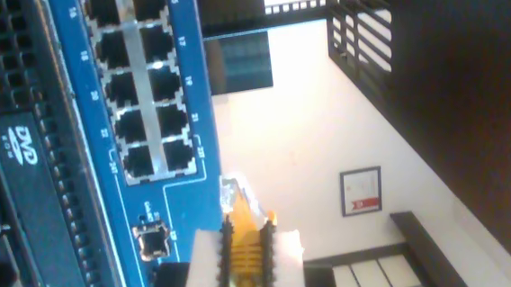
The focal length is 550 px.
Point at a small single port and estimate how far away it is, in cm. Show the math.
Location: (151, 241)
Edges: (136, 241), (169, 232)
Size in the image = √((169 - 136)² + (241 - 232)²) = 34 px
Actual size ≈ 1.3 cm
Depth = focal length · actual size / size in the image = 550 · 1.3 / 34 = 21.0 cm
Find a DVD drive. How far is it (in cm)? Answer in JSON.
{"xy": [25, 144], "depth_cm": 17.4}
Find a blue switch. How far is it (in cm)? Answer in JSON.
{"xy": [182, 180], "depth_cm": 20.2}
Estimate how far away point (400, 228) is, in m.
4.11
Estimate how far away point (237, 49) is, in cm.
310.1
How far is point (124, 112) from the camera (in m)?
0.19
